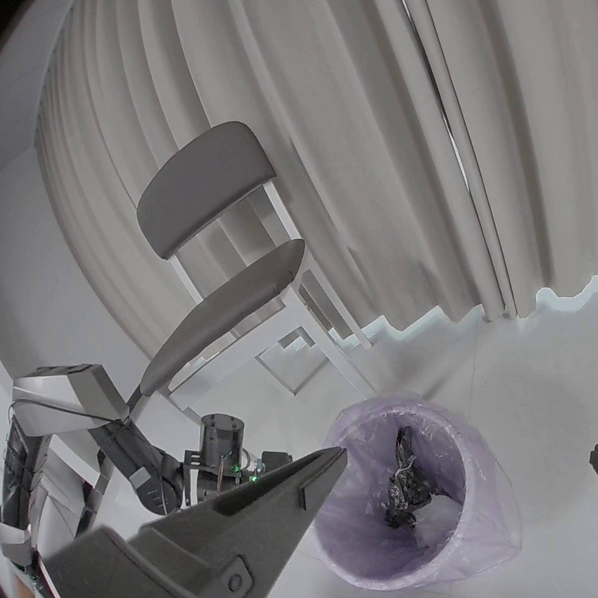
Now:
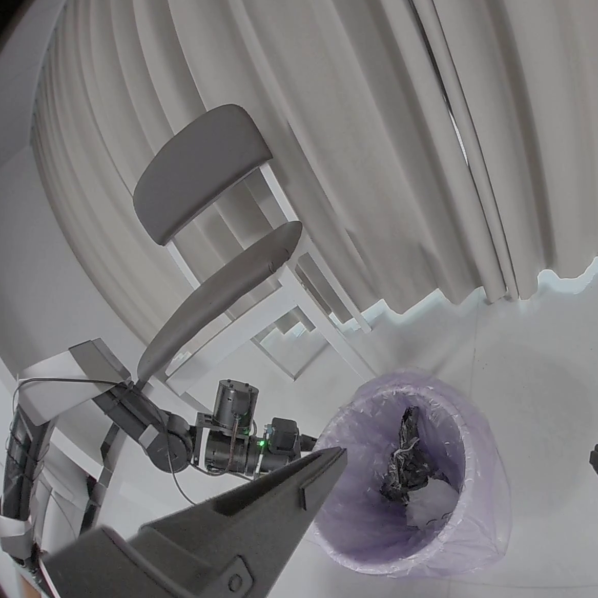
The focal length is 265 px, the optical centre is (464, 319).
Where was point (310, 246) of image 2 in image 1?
[312, 263]
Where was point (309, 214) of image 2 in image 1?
[311, 231]
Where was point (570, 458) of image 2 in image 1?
[568, 474]
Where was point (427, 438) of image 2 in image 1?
[422, 455]
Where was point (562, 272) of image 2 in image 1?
[560, 290]
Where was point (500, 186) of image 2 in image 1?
[499, 207]
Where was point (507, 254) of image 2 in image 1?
[506, 273]
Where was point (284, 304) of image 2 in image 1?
[287, 325]
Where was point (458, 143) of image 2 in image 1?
[458, 165]
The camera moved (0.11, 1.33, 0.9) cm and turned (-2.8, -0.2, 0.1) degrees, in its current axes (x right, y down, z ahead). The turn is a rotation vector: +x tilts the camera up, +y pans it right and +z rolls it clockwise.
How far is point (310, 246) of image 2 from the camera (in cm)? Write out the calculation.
Same point in image 1: (312, 263)
Lens distortion: too large to triangulate
Depth by eye ≈ 66.0 cm
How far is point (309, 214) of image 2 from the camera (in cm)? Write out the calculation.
Same point in image 1: (311, 231)
Lens distortion: too large to triangulate
Depth by eye ≈ 70.0 cm
